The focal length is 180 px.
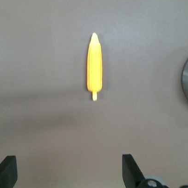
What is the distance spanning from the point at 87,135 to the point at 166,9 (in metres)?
0.483

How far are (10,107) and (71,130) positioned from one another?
0.756 feet

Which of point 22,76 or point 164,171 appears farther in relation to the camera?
point 164,171

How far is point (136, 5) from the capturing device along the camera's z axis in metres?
0.563

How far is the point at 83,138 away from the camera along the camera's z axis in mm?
642

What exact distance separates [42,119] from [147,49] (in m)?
0.427

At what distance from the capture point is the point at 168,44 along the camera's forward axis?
58.7 centimetres

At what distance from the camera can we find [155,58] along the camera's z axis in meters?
0.595

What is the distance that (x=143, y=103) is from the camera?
623 mm

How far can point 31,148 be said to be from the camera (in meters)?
0.644

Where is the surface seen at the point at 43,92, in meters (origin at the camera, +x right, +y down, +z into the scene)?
(-0.172, -0.006, 0.606)

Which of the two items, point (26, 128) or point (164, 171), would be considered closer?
point (26, 128)

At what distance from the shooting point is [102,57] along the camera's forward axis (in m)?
0.591

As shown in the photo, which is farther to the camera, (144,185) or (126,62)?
(126,62)

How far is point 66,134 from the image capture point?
2.091ft

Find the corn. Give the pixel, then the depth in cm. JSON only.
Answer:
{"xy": [94, 67], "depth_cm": 55.3}

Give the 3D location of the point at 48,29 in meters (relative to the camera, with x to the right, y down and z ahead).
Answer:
(-0.149, -0.207, 0.568)

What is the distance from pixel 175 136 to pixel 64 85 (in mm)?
428
